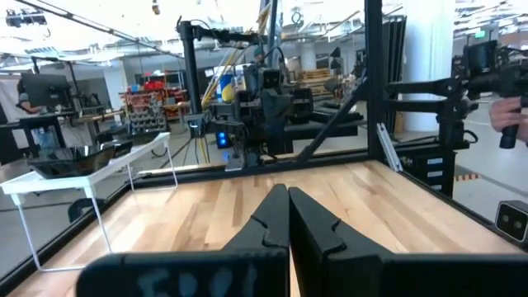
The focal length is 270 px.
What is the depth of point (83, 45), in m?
3.85
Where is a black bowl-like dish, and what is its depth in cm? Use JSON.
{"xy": [70, 162], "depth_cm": 38.4}
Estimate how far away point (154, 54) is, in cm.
400.4
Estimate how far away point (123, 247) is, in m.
0.41
